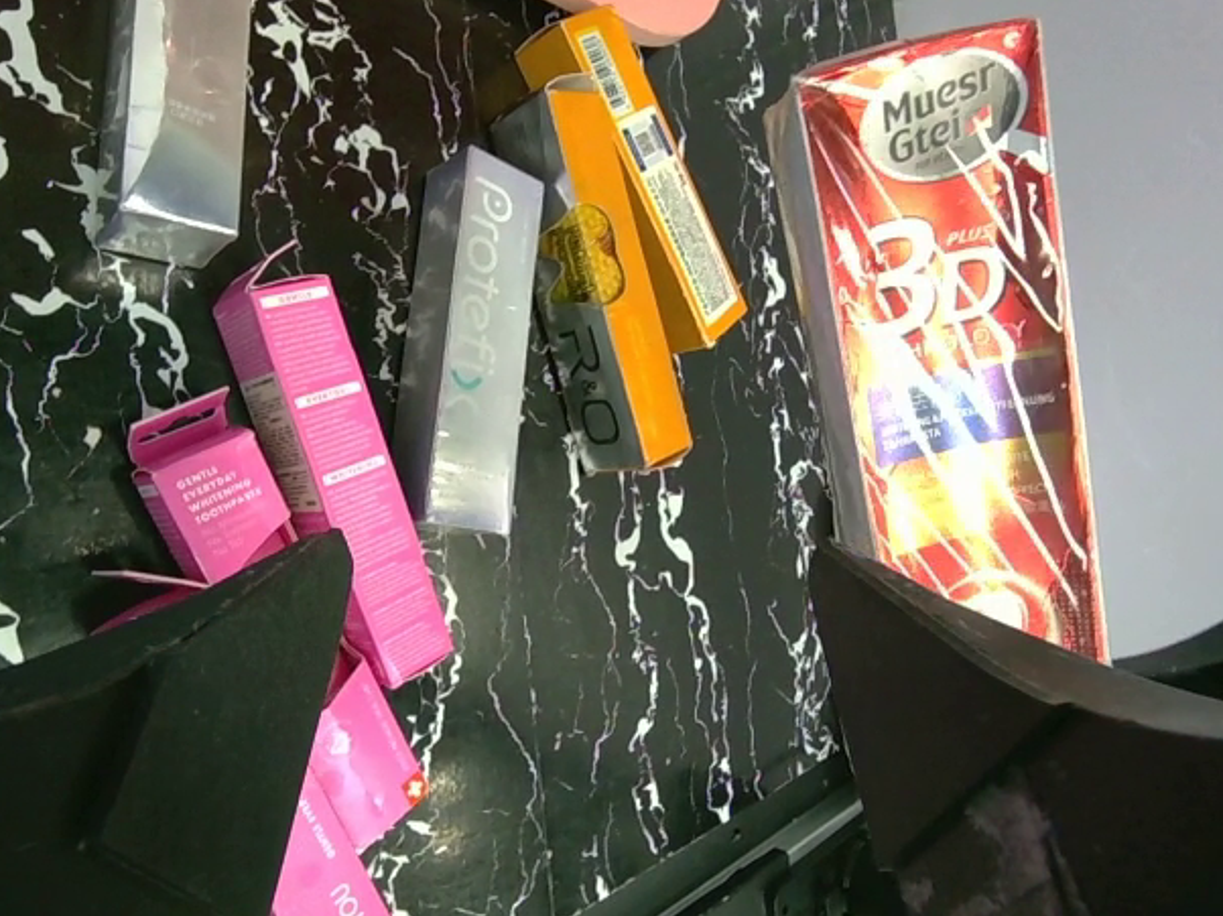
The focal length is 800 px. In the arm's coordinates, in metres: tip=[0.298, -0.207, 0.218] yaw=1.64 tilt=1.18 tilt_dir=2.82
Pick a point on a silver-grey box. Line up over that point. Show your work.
Silver-grey box: at (177, 61)
Going straight down, the gripper lands at: (215, 566)
Offset right in the picture: about -0.043 m
Offset up in the picture: about 0.165 m
Picture right, in the arm's axes = (cos(yaw), sin(yaw)) = (cos(1.64), sin(1.64)) = (-0.069, 0.998)
Picture up, in the arm's axes = (-sin(yaw), cos(yaw)) = (-0.998, -0.069)
Move = offset right * picture right + offset up * picture up = -0.043 * (-0.069, 0.998) + 0.165 * (-0.998, -0.069) = (-0.162, -0.054) m
New position = tip + move = (0.298, -0.207) + (-0.162, -0.054) = (0.136, -0.261) m
Length of the move = sqrt((-0.162)^2 + (-0.054)^2) = 0.171 m
Lined up already (within 0.02 m)? 0.171 >= 0.02, so no
